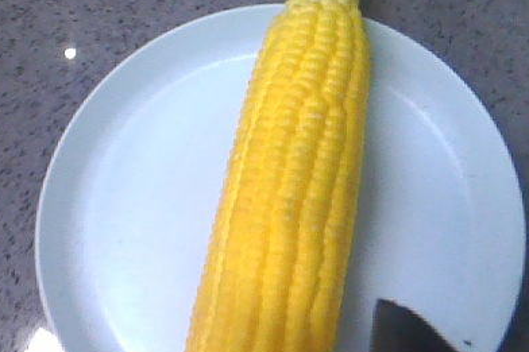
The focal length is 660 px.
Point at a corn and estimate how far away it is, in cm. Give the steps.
Location: (266, 310)
Edge pixels: (227, 174), (357, 200)
Size in the image = sqrt((357 - 227)^2 + (200 - 174)^2) = 133 px
True size: about 4.5 cm
Distance from the camera = focal length * true size / size in the image = 660 * 4.5 / 133 = 22.3 cm
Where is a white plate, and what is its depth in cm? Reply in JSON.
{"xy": [135, 177], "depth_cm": 28.8}
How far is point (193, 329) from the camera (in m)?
0.233
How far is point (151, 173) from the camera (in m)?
0.287
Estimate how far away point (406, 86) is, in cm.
25.9
